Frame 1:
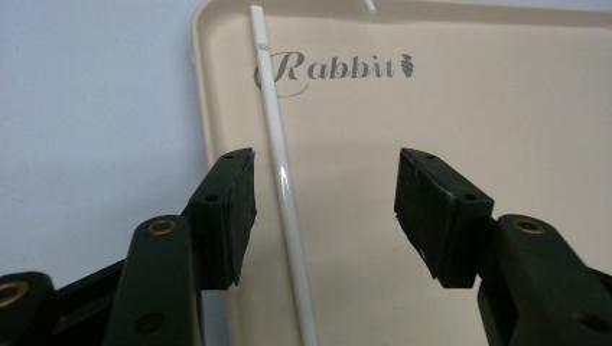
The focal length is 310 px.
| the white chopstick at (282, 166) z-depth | 143 mm |
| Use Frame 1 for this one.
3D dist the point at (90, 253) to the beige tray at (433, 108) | 182 mm |
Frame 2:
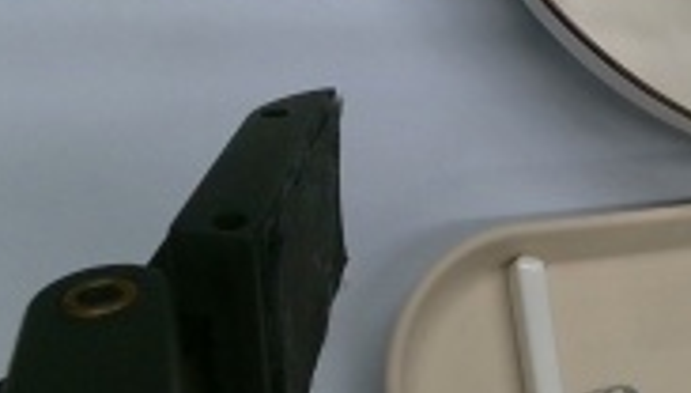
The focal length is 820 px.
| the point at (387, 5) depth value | 208 mm |
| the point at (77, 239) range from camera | 177 mm |
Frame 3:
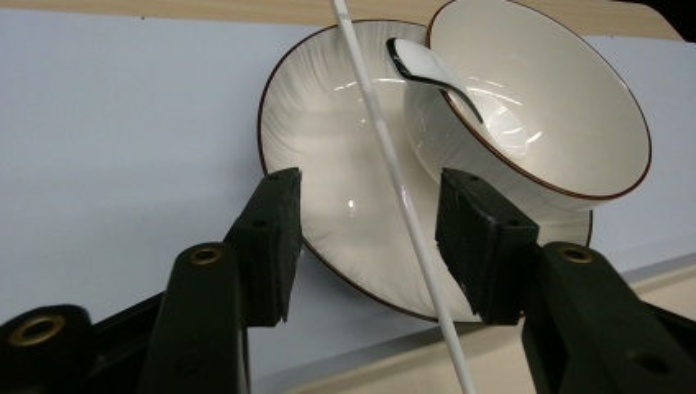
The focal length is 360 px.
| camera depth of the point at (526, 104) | 205 mm |
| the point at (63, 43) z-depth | 191 mm |
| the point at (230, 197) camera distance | 175 mm |
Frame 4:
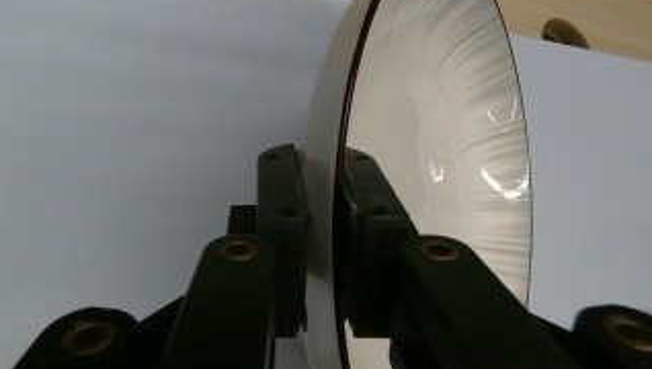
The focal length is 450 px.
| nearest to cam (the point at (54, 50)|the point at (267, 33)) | The point at (54, 50) |
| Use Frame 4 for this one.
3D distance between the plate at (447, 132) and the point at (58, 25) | 172 mm |
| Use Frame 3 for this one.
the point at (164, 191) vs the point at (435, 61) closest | The point at (435, 61) |
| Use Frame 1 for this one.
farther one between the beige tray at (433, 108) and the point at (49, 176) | The beige tray at (433, 108) |
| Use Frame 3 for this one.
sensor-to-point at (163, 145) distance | 179 mm |
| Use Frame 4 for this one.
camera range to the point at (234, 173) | 192 mm |
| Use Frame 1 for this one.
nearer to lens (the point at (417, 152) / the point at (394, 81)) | The point at (417, 152) |
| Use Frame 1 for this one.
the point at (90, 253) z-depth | 113 mm |
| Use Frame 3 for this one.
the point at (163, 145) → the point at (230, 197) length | 44 mm |
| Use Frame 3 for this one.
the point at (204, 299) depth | 60 mm |
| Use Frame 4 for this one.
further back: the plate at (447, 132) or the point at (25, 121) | The plate at (447, 132) |
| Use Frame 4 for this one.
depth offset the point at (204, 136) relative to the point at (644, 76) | -150 mm |
